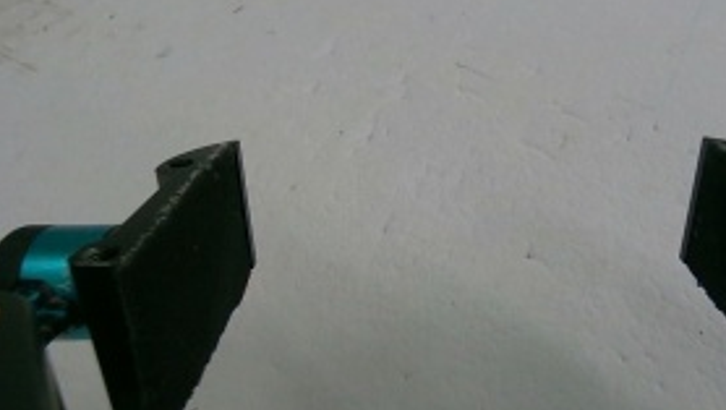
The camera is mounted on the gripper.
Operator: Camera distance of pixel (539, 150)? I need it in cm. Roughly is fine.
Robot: 16 cm
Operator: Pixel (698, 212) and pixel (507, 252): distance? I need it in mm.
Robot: 51 mm
